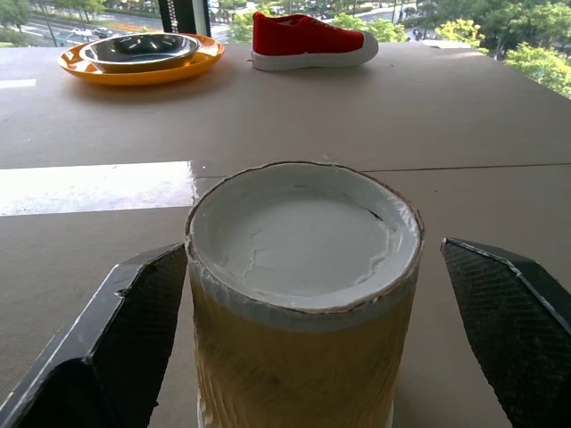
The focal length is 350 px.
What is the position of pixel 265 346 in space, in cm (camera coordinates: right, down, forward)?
(-0.3, 2.6, 7.2)

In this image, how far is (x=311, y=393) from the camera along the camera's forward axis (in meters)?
0.077

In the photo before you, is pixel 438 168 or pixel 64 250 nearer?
pixel 64 250

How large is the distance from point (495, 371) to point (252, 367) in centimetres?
5.1

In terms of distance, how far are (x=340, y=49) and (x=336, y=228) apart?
1.428 ft

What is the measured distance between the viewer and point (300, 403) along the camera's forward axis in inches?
3.09

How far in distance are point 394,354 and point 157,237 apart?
0.499 feet

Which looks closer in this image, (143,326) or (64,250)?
(143,326)

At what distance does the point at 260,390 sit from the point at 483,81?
49.7 cm

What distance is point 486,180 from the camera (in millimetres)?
252

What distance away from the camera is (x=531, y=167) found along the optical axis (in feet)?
0.879

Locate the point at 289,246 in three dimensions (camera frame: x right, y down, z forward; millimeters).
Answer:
(2, 7, 81)

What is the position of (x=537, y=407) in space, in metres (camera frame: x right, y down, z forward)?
(0.045, 0.034, 0.063)

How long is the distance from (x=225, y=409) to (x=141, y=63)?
410 millimetres

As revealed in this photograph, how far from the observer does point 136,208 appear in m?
0.226

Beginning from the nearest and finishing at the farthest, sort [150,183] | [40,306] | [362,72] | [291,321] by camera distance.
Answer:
[291,321] → [40,306] → [150,183] → [362,72]

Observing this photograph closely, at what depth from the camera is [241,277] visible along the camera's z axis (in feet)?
0.237

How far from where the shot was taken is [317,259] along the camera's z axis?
0.253 feet

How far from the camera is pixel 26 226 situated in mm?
208

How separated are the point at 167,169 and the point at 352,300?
0.224m

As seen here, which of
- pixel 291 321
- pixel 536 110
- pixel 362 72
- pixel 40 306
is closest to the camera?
pixel 291 321

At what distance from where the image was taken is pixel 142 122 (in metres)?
0.334

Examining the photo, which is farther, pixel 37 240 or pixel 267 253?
pixel 37 240
